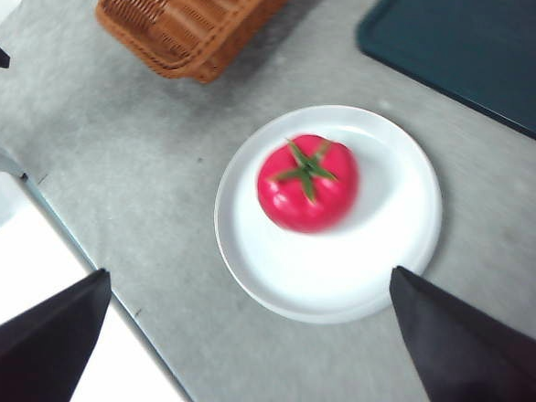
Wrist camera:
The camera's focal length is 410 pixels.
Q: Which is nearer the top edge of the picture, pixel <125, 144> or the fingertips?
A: Pixel <125, 144> is nearer the top of the picture than the fingertips.
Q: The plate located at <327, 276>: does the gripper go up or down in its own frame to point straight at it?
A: In the gripper frame, pointing straight at the plate located at <327, 276> requires the gripper to move down.
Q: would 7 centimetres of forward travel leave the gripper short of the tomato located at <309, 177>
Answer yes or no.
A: yes
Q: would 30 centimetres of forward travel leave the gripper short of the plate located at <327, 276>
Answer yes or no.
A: no
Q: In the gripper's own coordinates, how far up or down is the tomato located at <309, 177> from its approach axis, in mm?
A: The up/down offset of the tomato located at <309, 177> from the tool axis, in the gripper's own frame, is 34 millimetres down.
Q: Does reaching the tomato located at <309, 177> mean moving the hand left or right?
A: To grasp the tomato located at <309, 177>, the jaws have to slide right.
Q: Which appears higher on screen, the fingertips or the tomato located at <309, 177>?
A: In the shot, the tomato located at <309, 177> appears higher than the fingertips.
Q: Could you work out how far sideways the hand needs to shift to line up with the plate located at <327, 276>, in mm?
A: Measured sideways from the fingers, the position of the plate located at <327, 276> is 62 millimetres right.
